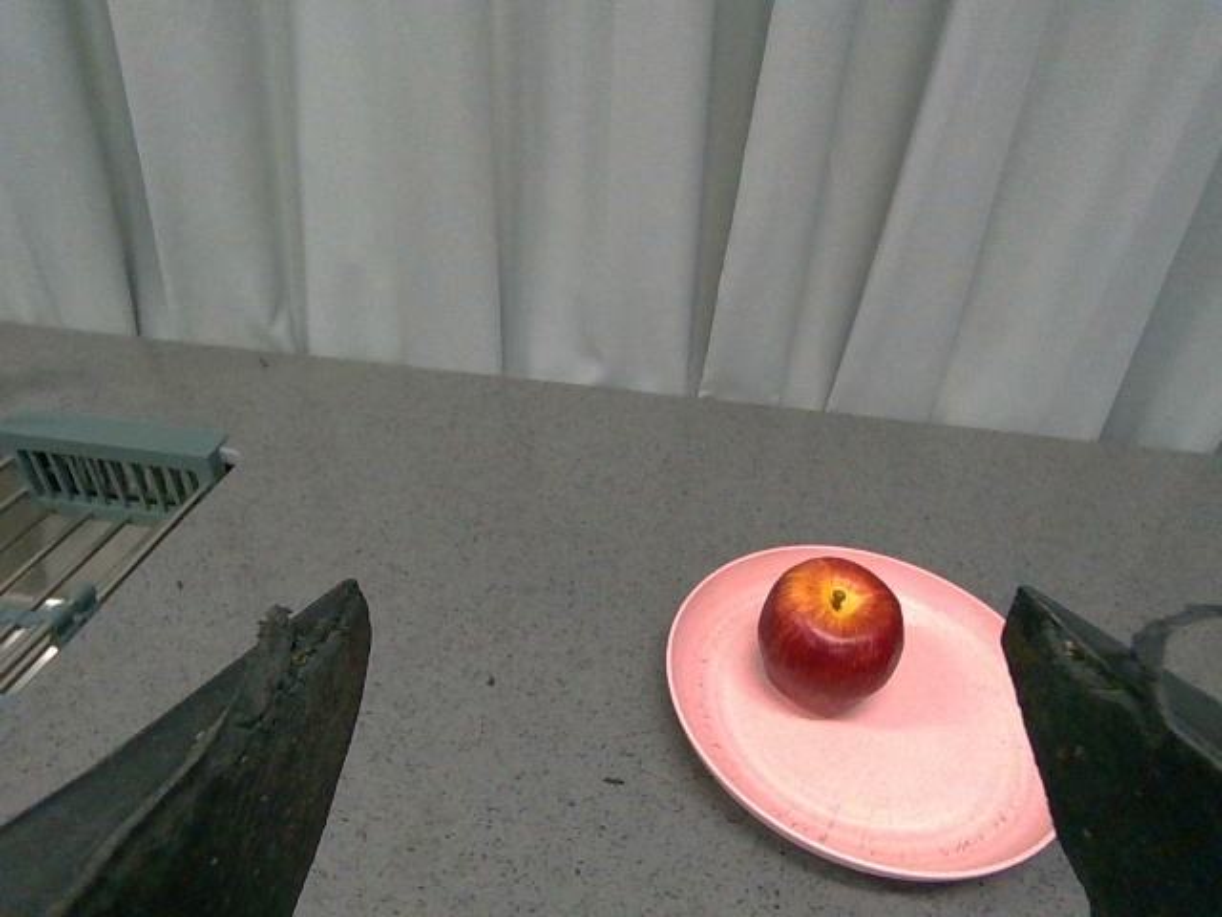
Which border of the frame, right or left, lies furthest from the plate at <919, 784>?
left
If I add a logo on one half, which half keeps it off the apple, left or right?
left
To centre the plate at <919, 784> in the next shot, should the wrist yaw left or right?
right
